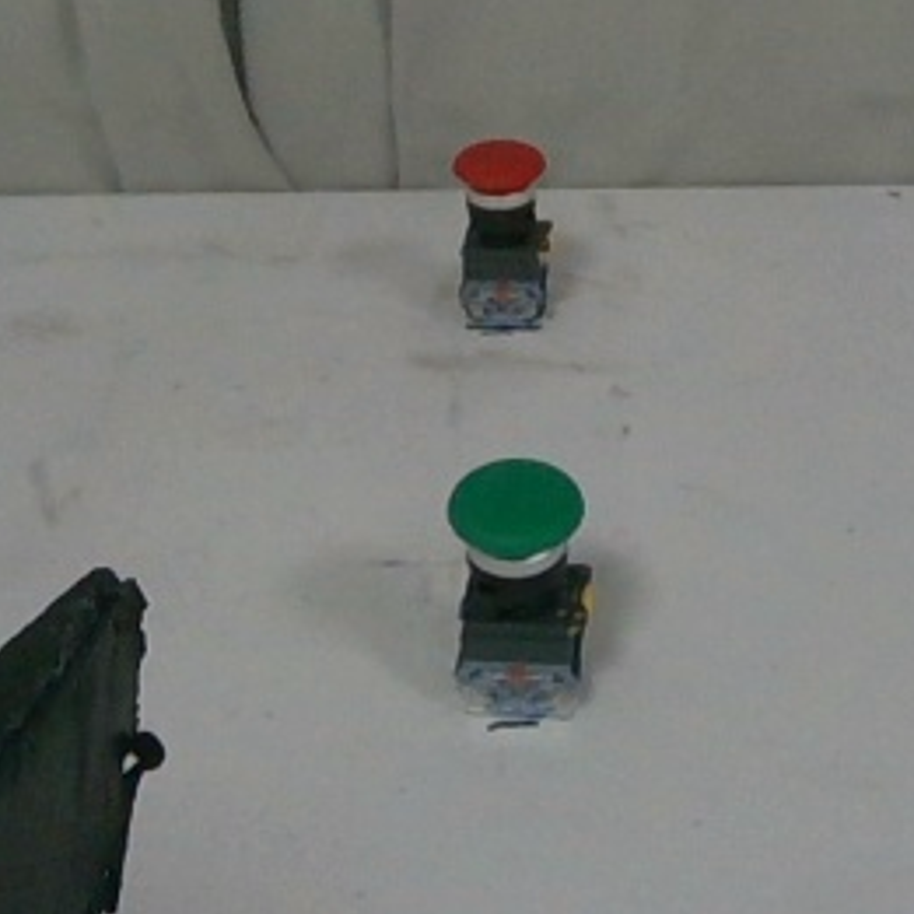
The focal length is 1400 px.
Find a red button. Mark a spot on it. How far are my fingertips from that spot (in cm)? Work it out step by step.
Where the fingertips would meet: pixel (650, 575), depth ≈ 10.0 cm
Red button: pixel (495, 166), depth ≈ 56.9 cm
Ahead = object depth - fingertip depth = 56.9 - 10.0 = 46.9 cm
Right of the fingertips ≈ -2.6 cm
Down from the fingertips ≈ -6.2 cm
Distance = √(ahead² + right² + down²) = √(46.9² + (-2.6)² + (-6.2)²) = 47.4 cm
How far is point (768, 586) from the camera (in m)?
0.463
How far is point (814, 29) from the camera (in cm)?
64.4
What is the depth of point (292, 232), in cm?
67.4
